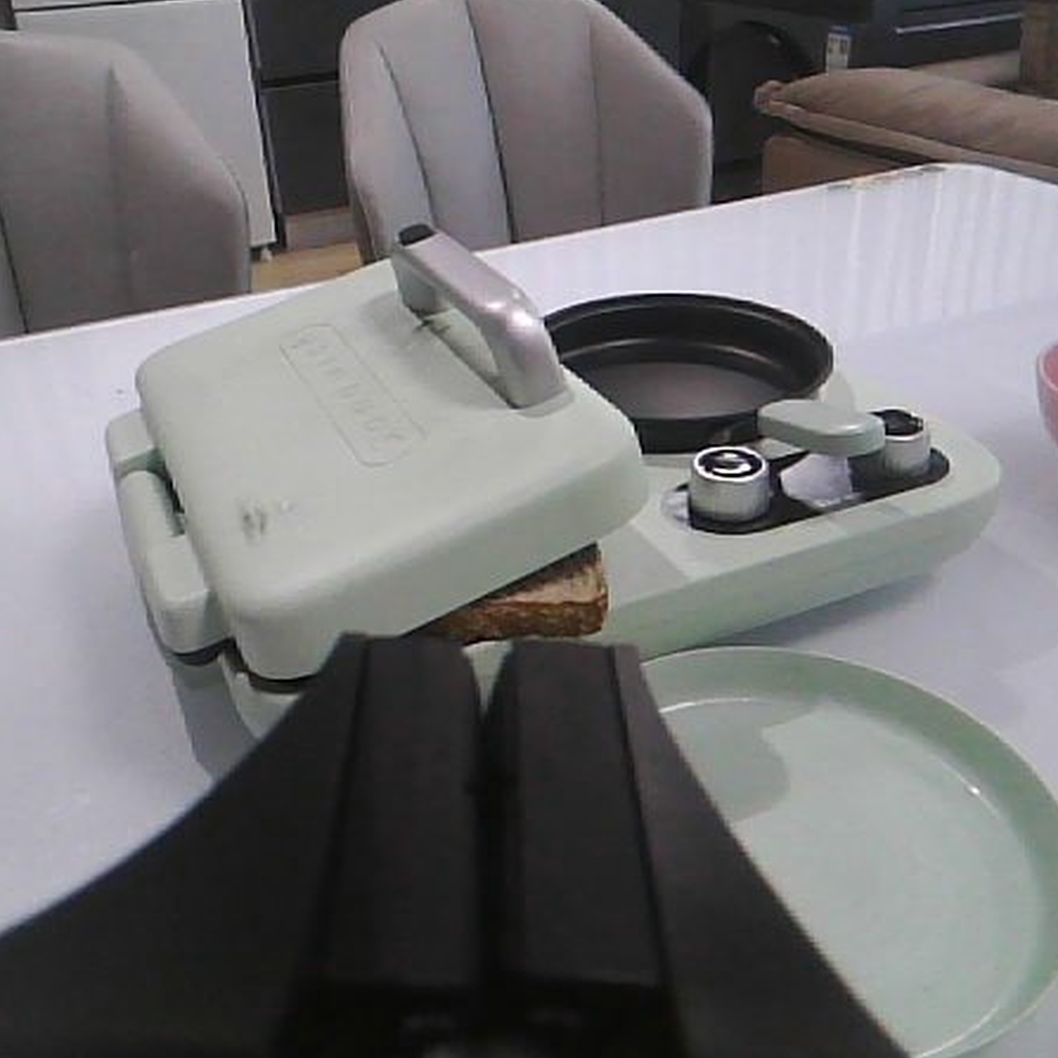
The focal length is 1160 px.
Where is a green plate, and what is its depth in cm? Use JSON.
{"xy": [905, 834], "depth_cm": 40.3}
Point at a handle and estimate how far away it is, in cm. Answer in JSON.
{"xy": [436, 273], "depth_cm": 48.4}
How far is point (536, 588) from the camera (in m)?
0.42
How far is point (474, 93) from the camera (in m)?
1.45
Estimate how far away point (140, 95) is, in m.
1.27
